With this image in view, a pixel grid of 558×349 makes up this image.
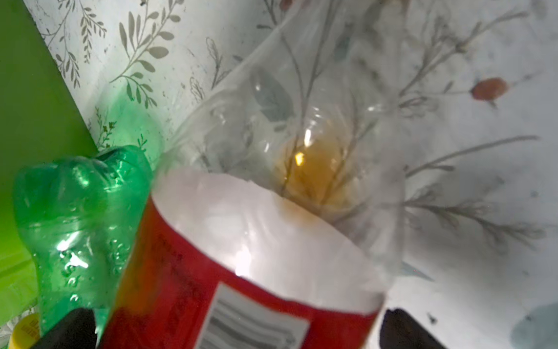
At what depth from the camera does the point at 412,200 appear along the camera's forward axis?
4.53 inches

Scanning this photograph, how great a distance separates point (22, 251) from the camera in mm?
162

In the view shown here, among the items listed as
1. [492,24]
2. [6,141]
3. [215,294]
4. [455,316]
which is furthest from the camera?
[6,141]

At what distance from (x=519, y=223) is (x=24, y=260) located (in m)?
0.22

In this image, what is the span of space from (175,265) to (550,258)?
101 millimetres

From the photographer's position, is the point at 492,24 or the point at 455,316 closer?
the point at 492,24

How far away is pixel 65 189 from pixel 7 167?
53 millimetres

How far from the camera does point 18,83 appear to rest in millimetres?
171

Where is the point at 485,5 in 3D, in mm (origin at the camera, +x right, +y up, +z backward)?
(56, 44, -94)

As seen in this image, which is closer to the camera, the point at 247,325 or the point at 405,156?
the point at 247,325

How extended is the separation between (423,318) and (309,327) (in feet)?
0.22

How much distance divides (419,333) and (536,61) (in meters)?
0.07

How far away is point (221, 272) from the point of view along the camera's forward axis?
70mm

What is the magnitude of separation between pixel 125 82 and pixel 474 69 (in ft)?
0.51

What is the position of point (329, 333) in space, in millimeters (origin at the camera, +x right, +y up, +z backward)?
(10, -32, -77)

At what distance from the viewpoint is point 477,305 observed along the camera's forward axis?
114 millimetres

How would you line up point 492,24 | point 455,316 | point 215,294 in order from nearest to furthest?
point 215,294 → point 492,24 → point 455,316

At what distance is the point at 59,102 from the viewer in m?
0.19

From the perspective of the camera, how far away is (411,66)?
0.10m

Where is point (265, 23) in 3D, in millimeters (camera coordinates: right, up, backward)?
(-6, 55, -124)

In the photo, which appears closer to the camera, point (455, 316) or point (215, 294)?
point (215, 294)

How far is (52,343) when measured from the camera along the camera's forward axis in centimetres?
7.6

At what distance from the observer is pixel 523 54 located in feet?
0.31
